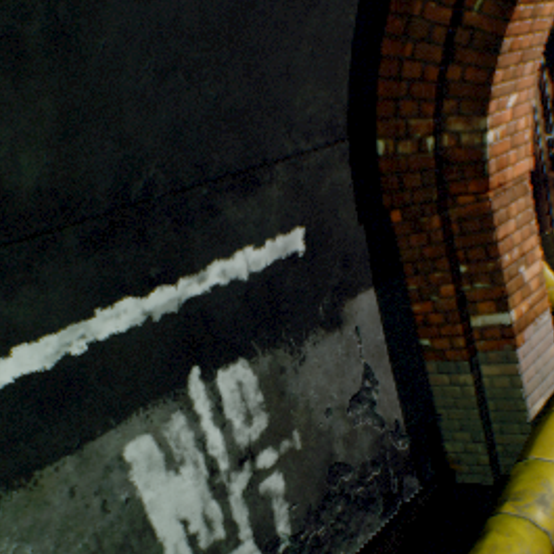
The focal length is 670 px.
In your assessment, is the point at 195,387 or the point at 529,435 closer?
the point at 195,387

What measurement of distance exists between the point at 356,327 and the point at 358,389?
0.42 metres

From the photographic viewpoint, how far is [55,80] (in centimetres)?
275

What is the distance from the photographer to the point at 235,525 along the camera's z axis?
348 centimetres

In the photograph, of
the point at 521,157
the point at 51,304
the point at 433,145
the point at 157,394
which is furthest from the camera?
the point at 521,157

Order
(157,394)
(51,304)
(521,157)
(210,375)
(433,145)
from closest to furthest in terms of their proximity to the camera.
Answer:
(51,304) < (157,394) < (210,375) < (433,145) < (521,157)

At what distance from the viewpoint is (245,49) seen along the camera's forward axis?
11.6 feet

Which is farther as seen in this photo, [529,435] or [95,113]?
[529,435]

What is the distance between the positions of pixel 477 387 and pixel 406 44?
2.28m

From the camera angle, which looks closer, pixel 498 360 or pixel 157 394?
pixel 157 394

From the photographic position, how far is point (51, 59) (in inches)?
107

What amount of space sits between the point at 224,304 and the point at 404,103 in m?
1.83

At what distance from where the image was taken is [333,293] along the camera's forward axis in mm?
4318

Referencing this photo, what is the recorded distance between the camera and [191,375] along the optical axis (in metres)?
3.39

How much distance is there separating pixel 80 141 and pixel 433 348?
2955 mm

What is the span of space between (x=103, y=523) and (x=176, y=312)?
1087 mm

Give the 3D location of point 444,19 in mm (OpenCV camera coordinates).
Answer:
(946, -1387, 4240)

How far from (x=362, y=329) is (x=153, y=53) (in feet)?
7.25

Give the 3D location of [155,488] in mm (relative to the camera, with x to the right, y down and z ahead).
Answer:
(-599, 1049, 3141)

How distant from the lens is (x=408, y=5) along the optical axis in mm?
4335

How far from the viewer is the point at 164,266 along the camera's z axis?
130 inches

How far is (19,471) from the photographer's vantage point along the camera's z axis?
265cm

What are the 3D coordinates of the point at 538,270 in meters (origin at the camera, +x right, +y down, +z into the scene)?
(1.89, 0.01, 5.00)
